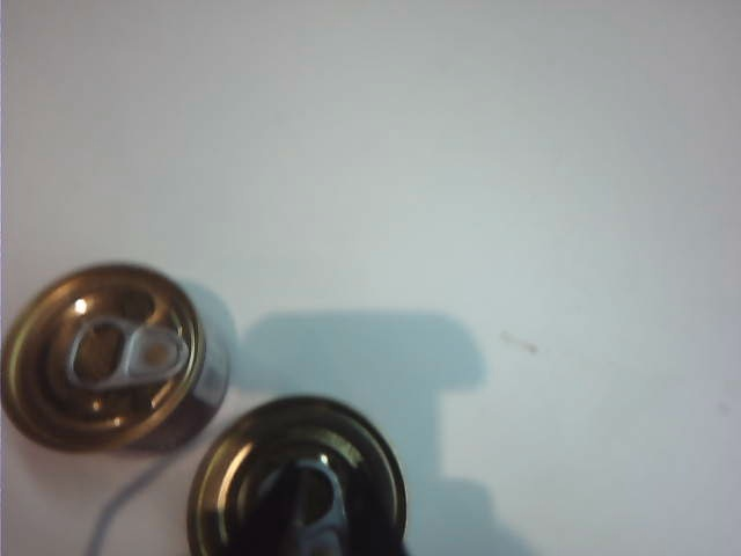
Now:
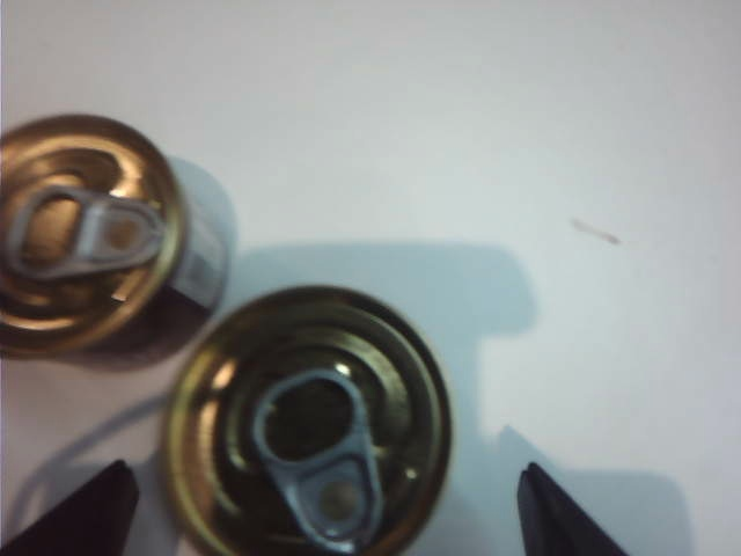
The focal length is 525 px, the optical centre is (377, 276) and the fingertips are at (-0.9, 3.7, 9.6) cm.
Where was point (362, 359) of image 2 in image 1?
[339, 452]
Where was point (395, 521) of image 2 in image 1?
out of view
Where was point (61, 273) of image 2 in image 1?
[109, 386]
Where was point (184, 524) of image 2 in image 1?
out of view
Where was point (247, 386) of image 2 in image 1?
[251, 473]
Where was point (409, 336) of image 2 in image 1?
[374, 434]
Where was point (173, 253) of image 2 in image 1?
[194, 369]
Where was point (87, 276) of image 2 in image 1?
[129, 387]
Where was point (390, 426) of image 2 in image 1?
[360, 502]
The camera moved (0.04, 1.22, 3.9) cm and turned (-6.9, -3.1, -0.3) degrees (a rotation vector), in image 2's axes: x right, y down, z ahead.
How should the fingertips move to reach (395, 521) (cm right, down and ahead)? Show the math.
Match in image 1: out of view, so can't triangulate
Estimated depth ~ 9.1 cm
Right of the camera = (x - centre x) * depth / focal length = (395 - 377) * 9.1 / 525 = 0.3 cm
Down from the camera = (y - centre y) * depth / focal length = (521 - 276) * 9.1 / 525 = 4.2 cm
Offset = (right, down, depth) - fingertips = (0.3, 4.2, 9.1) - (-0.9, 3.7, 9.6) = (1.2, 0.5, -0.5) cm
Is that point where the fingertips would close? yes
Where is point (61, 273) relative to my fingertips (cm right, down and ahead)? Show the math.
Match in image 1: (109, 386)
Lens distortion: small
With the camera's turn undone = (109, 386) rotated by (6.9, 3.1, 0.3) degrees = (148, 318)
Disparity in x = 148 - 61 = 87 px
Pixels from centre = 148 - 377 = -229 px
Depth = (focal length * move right - pixels from centre * move ahead) / disparity = (525 * 0.04 - (-229) * 3.9) / 87 = (21 - (-893.1)) / 87 = 914.1 / 87 = 10.5 cm
Right of the camera = (x - centre x) * depth / focal length = (61 - 377) * 10.5 / 525 = -6.3 cm
Down from the camera = (y - centre y) * depth / focal length = (273 - 276) * 10.5 / 525 = -0.1 cm
Offset = (right, down, depth) - fingertips = (-6.3, -0.1, 10.5) - (-0.9, 3.7, 9.6) = (-5.4, -3.8, 0.9) cm
Is that point where the fingertips would close? no
